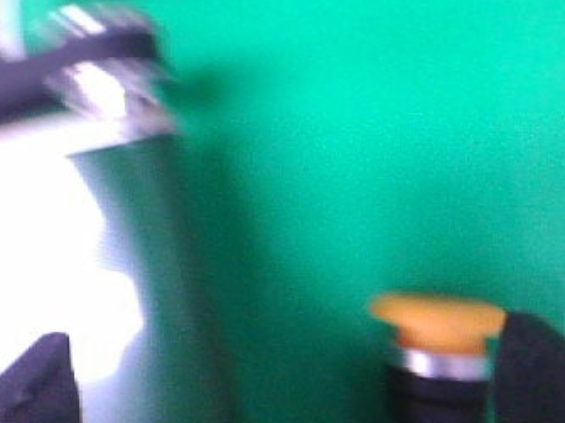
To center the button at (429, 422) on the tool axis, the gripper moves 3.4 cm right and 6.6 cm down.
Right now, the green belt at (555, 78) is 16.1 cm from the gripper tips.
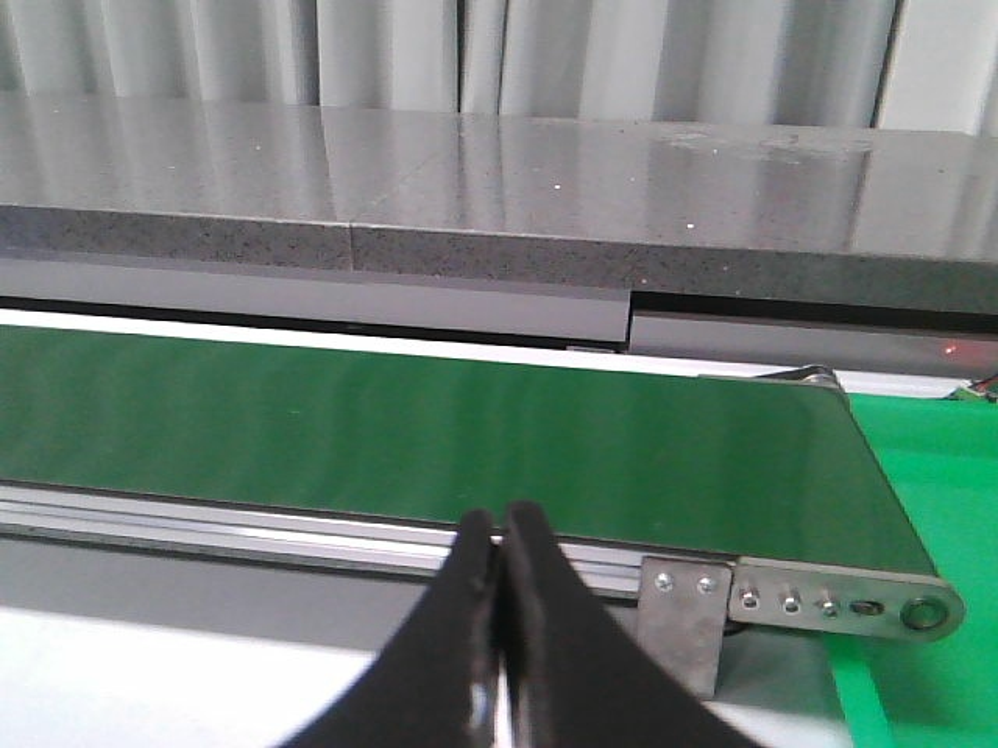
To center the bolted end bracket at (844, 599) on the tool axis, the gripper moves 12.5 cm right and 11.4 cm down.
